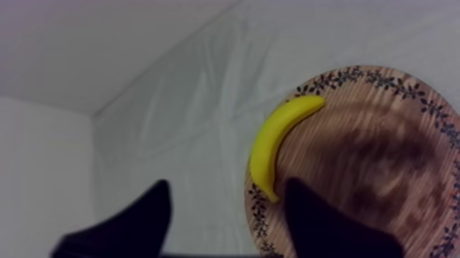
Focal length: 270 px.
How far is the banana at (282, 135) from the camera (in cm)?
34.8
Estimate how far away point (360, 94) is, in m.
0.30
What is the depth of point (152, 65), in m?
0.58
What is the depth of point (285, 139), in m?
0.36
